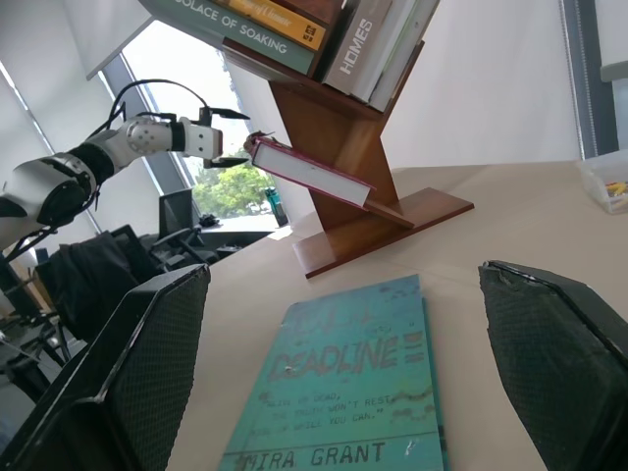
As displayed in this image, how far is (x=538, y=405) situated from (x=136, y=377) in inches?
2.91

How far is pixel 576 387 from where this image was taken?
0.064m

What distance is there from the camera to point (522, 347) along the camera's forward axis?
0.263 feet

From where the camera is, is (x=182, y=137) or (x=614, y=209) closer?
(x=614, y=209)

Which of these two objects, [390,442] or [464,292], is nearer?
[390,442]

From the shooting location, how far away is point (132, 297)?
7.6cm

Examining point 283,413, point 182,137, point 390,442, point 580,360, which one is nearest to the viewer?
point 580,360

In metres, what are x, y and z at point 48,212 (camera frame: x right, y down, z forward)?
(-0.301, -0.028, 0.445)

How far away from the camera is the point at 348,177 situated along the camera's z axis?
1.529 feet

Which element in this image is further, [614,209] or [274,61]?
[274,61]

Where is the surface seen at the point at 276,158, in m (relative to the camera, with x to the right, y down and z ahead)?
(-0.038, -0.089, 0.448)

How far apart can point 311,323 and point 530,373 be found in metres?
0.339

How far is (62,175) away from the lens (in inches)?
18.01

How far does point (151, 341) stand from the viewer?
0.069 meters

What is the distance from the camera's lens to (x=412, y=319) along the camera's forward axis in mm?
345

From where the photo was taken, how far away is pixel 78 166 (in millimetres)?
480

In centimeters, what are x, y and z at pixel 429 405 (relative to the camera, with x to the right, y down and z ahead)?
(8.0, 11.3, 25.7)

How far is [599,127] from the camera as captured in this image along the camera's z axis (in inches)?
29.19

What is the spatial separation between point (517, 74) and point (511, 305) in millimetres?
901

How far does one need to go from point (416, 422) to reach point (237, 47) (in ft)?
1.506

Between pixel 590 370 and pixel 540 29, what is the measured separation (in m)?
0.924

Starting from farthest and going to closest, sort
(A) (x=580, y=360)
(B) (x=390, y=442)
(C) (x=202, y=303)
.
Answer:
(B) (x=390, y=442) > (C) (x=202, y=303) > (A) (x=580, y=360)

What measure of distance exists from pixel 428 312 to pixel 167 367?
1.145ft
